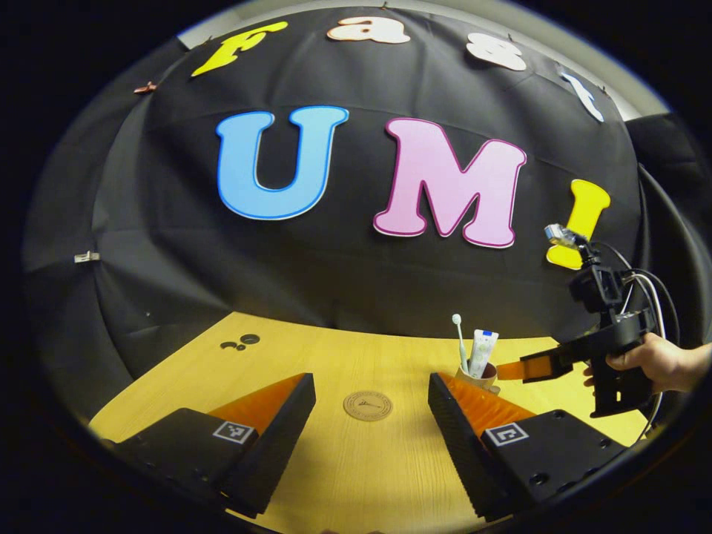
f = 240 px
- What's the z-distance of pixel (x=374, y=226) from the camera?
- About 20.0 inches.
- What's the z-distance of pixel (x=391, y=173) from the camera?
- About 18.5 inches.
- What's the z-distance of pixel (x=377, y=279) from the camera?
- About 22.3 inches.
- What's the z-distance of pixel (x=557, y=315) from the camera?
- About 21.1 inches.
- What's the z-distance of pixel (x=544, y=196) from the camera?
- About 17.6 inches.
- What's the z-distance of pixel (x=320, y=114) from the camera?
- About 16.9 inches.
